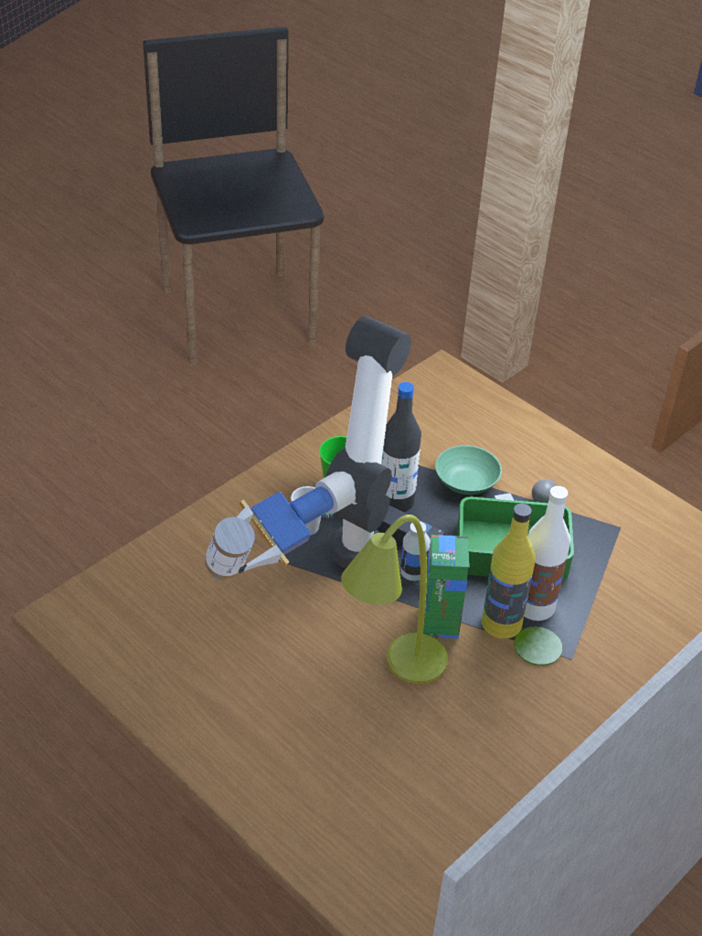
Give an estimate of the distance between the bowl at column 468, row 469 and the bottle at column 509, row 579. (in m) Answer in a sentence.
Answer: The distance is about 0.48 m.
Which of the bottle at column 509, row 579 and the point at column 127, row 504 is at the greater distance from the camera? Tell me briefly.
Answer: Looks like the point at column 127, row 504.
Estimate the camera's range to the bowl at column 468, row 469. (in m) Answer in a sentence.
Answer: I'd say 2.80 m.
